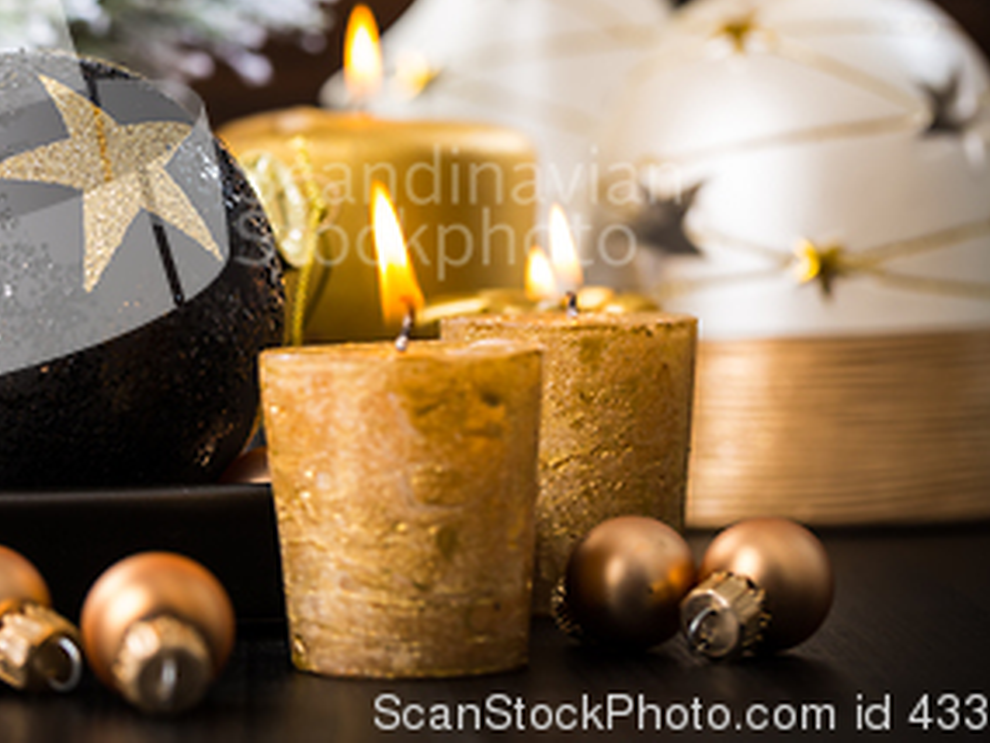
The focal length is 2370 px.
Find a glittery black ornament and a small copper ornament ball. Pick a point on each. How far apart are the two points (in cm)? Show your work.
Glittery black ornament: at (26, 282), depth ≈ 35.4 cm
Small copper ornament ball: at (158, 630), depth ≈ 31.0 cm
Offset in the image plane ≈ 4.8 cm
Depth offset = 35.4 - 31.0 = 4.4 cm
Total distance = √(offset in the image plane² + depth offset²) = √(4.8² + 4.4²) = 6.5 cm
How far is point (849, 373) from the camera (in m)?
0.482
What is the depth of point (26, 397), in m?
0.356
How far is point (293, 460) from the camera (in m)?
0.326
